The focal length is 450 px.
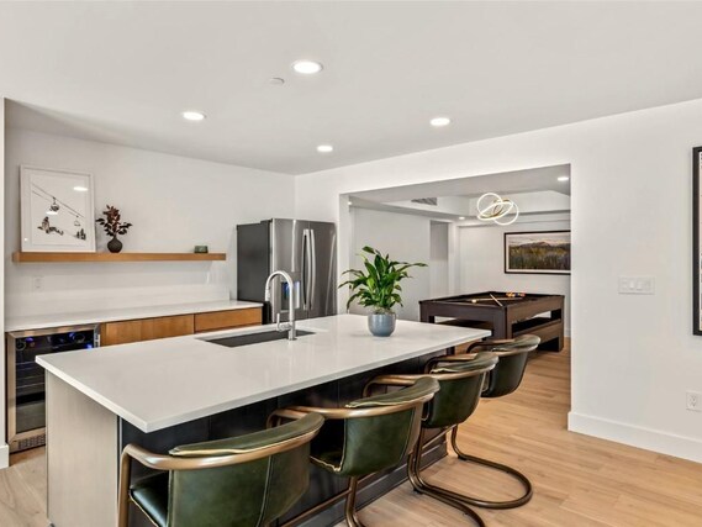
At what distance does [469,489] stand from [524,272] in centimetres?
663

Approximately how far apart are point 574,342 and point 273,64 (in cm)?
303

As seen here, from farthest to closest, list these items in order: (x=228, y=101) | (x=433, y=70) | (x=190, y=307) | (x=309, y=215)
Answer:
1. (x=309, y=215)
2. (x=190, y=307)
3. (x=228, y=101)
4. (x=433, y=70)

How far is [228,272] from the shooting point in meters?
5.14

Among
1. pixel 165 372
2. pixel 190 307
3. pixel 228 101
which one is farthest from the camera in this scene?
pixel 190 307

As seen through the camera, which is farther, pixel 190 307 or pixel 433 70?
pixel 190 307

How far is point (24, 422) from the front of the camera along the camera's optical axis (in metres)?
3.16

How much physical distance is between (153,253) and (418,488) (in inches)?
127

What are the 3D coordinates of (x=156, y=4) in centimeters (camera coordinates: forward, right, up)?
(185, -81, 108)

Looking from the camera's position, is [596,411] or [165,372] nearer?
[165,372]

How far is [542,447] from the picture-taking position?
327 centimetres

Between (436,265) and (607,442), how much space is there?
6.27 meters

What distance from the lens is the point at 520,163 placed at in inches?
153

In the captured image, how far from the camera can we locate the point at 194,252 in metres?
4.79

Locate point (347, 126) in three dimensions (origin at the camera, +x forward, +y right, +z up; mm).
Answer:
(3648, -32, 1108)

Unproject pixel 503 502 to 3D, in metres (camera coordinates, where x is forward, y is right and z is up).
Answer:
(2.48, 0.83, -1.30)

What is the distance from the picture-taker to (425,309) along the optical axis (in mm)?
6009

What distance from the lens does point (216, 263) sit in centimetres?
502

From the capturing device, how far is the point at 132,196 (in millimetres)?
4357

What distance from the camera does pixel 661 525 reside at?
234cm

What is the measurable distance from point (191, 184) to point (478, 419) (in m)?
3.68

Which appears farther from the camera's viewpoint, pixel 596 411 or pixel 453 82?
pixel 596 411

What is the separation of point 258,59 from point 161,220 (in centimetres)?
271
